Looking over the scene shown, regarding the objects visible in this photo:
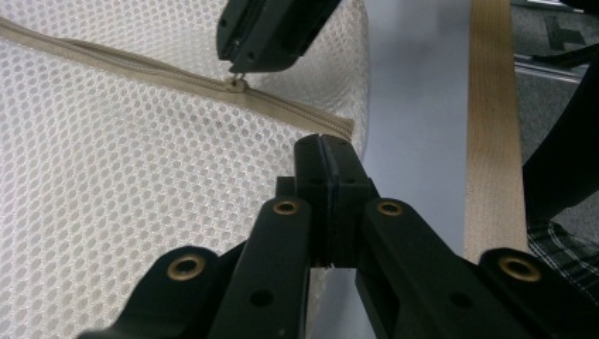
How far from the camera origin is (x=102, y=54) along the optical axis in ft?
0.421

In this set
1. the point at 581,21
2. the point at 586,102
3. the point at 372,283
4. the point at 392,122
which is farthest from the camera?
the point at 581,21

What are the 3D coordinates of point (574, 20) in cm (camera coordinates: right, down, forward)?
(106.3, -57.2, 117.2)

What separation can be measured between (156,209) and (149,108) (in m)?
0.041

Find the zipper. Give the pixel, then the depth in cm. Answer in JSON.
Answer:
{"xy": [175, 75], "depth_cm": 12.3}

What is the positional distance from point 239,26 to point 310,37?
0.024 meters

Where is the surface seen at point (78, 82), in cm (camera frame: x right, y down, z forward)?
(-8.9, -3.5, 12.3)

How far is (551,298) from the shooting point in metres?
0.044

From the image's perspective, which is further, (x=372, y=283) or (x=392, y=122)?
(x=392, y=122)

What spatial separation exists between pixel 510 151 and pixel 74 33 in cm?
20.8

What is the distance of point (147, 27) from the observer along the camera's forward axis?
14.3 centimetres

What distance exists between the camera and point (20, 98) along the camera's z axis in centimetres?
11.8

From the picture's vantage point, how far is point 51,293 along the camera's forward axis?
0.091m

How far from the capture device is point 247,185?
0.339 ft

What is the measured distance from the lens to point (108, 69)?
0.410 ft

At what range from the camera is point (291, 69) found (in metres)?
0.132

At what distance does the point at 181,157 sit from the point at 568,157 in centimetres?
30.7

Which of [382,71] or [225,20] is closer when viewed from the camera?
[225,20]
